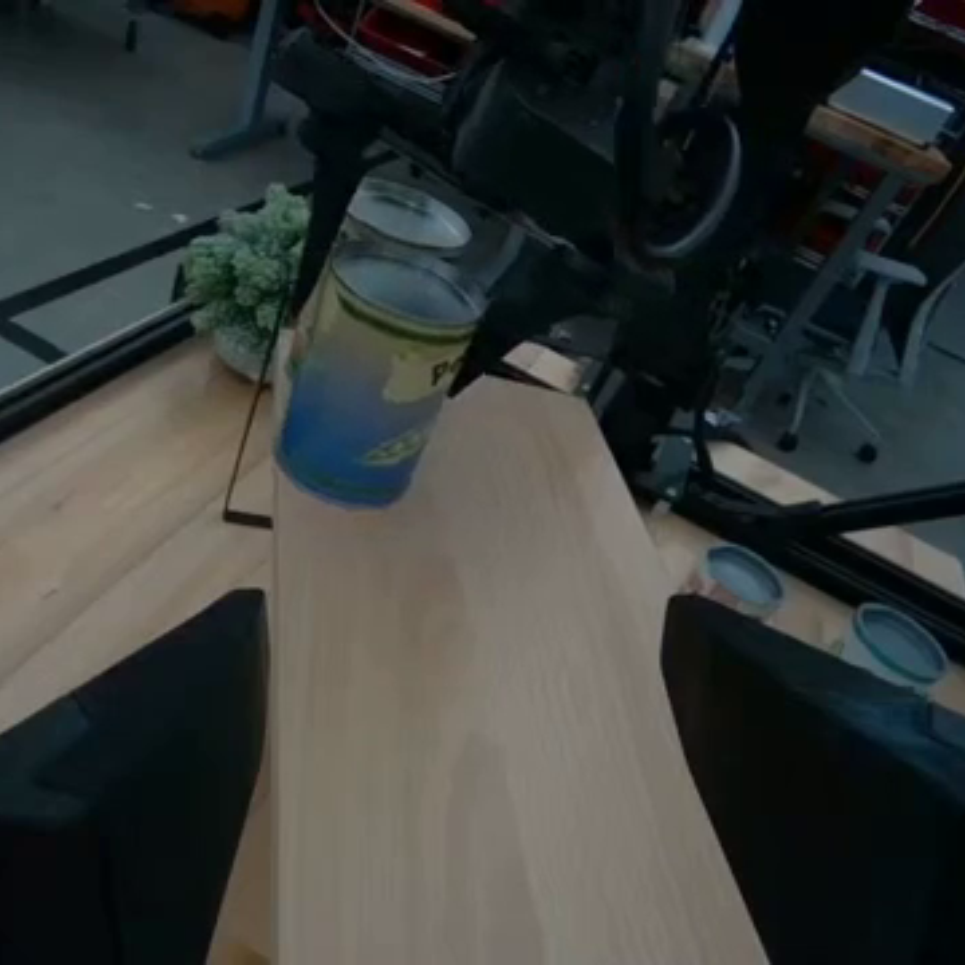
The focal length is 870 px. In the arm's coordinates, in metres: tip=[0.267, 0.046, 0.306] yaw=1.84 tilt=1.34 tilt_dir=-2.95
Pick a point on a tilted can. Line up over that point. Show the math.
Tilted can: pixel (373, 373)
Spot straight below the gripper: below the image
Offset right in the image ≈ 0.003 m
Offset up in the image ≈ 0.240 m
Image right, in the arm's axes = (cos(yaw), sin(yaw)) = (cos(1.84), sin(1.84)) = (-0.266, 0.964)
Image up, in the arm's axes = (-sin(yaw), cos(yaw)) = (-0.964, -0.266)
Move = offset right × image right + offset up × image up = 0.003 × (-0.266, 0.964) + 0.240 × (-0.964, -0.266) = (-0.232, -0.061) m
Goal = tip + move = (0.267, 0.046) + (-0.232, -0.061) = (0.035, -0.015) m
Distance to move = √((-0.232)² + (-0.061)²) = 0.240 m
Already lined up (within 0.02 m)? 0.240 ≥ 0.02, so no
